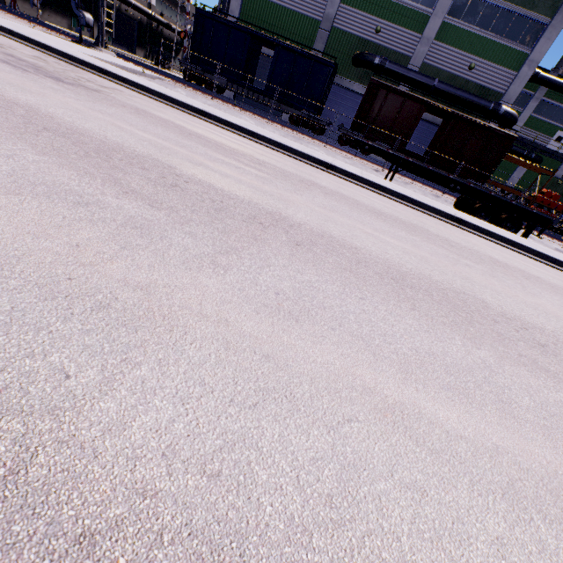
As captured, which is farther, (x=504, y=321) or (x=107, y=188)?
(x=504, y=321)

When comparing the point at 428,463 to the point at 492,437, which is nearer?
the point at 428,463

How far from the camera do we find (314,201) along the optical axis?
220 inches

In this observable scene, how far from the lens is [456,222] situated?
9930 millimetres

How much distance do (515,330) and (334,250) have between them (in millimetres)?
2501

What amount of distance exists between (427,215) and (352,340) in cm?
910

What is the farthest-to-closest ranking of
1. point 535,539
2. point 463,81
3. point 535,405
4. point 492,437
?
point 463,81 → point 535,405 → point 492,437 → point 535,539

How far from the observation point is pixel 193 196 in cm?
358

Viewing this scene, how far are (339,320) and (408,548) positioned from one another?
1.44m

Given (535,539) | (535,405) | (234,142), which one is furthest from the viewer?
(234,142)

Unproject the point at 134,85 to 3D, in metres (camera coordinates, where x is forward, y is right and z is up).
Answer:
(10.44, -5.46, 7.26)

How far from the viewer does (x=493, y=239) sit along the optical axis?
9.67 meters

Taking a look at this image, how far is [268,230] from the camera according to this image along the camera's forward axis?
11.5ft

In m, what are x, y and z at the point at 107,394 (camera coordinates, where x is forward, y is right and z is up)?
(1.24, -0.77, -0.50)

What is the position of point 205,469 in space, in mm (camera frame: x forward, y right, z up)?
(1136, -307, -758)

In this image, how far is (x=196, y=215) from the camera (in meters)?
3.12

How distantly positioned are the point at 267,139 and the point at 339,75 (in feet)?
66.5

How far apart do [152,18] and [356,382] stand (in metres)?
62.6

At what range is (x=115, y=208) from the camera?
8.69 feet

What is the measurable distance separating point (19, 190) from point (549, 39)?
33.3 m

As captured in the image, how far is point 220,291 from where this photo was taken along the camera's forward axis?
214 centimetres

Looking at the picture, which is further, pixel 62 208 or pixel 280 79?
pixel 280 79

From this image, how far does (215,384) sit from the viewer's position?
4.82ft
